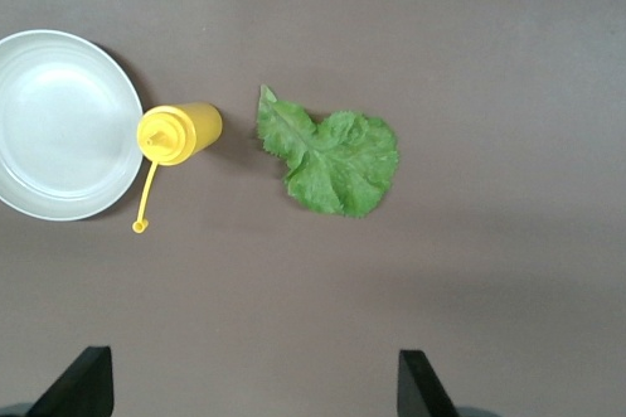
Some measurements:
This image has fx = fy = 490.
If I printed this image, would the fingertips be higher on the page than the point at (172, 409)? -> Yes.
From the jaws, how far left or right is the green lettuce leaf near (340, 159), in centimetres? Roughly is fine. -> Close to 7 cm right.
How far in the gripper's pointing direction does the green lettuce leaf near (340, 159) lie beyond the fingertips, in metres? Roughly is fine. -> Close to 0.36 m.
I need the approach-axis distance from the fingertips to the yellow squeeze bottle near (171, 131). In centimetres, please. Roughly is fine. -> Around 22 cm to go.
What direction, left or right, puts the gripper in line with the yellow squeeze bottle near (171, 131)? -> For the yellow squeeze bottle near (171, 131), it's left.
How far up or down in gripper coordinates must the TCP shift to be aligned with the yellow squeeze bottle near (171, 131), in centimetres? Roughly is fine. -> It's 7 cm up in the gripper's frame.
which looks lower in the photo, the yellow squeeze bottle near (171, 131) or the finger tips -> In the photo, the finger tips appear lower than the yellow squeeze bottle near (171, 131).
